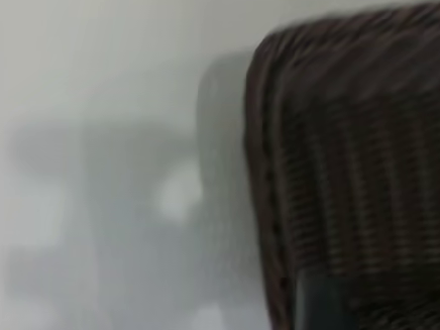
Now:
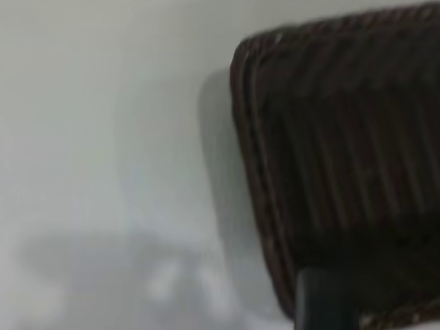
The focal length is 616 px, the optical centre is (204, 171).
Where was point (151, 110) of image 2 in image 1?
[133, 107]
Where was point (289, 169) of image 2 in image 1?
[309, 194]
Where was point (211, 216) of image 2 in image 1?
[205, 250]
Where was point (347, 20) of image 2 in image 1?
[419, 10]
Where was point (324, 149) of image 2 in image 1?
[355, 170]
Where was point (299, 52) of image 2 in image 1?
[342, 52]
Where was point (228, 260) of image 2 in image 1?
[224, 308]
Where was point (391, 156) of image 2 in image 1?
[439, 182]
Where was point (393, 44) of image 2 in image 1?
out of view
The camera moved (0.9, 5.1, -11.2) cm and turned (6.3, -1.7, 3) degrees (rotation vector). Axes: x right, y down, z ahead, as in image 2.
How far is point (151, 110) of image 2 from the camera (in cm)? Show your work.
In image 1: (133, 107)
Lens distortion: small
Without the rotation = (133, 107) rotated by (-6.3, 1.7, -3) degrees = (150, 178)
Parallax in y = 178 − 110 = 68 px
Pixels from centre = 178 − 171 = 7 px
Depth = (focal length × move down − pixels from centre × move ahead) / parallax = (616 × 5.1 − 7 × (-11.2)) / 68 = (3141.6 − (-78.4)) / 68 = 3220 / 68 = 47.4 cm
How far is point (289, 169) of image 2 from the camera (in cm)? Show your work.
In image 1: (309, 194)
Lens distortion: small
Without the rotation = (309, 194) rotated by (-6.3, 1.7, -3) degrees = (332, 257)
Parallax in y = 257 − 169 = 88 px
Pixels from centre = 257 − 171 = 86 px
Depth = (focal length × move down − pixels from centre × move ahead) / parallax = (616 × 5.1 − 86 × (-11.2)) / 88 = (3141.6 − (-963.2)) / 88 = 4104.8 / 88 = 46.6 cm
